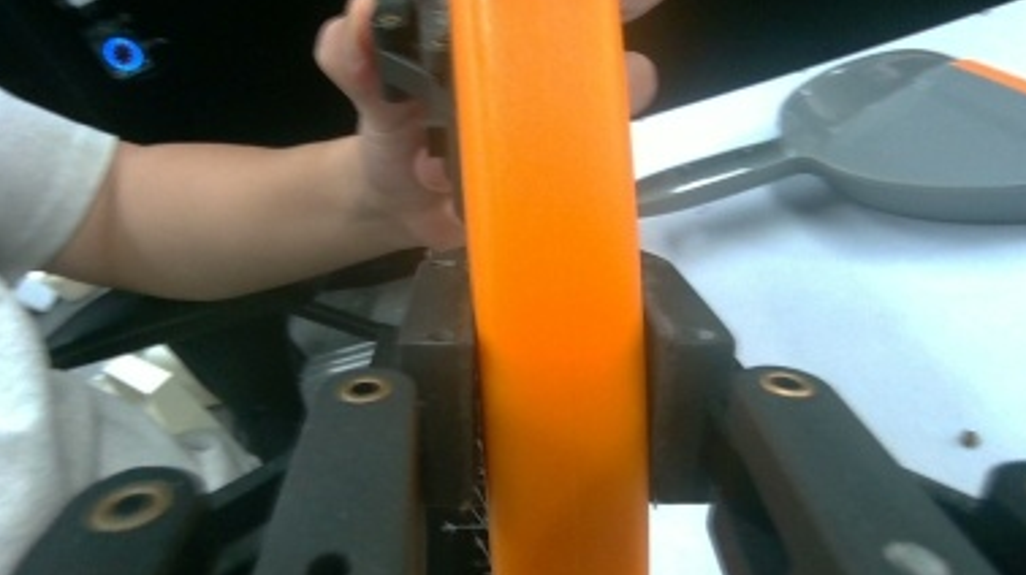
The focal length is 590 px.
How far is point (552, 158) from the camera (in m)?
0.075
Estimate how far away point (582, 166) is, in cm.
7.5
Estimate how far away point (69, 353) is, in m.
0.409
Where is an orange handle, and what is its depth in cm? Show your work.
Position in the image: (536, 39)
Edges: (476, 308), (639, 296)
Span in the image = √((639 - 476)² + (308 - 296)²) = 163 px
Physical span ≈ 2.2 cm
Distance = focal length · physical span / span in the image = 590 · 2.2 / 163 = 8.0 cm
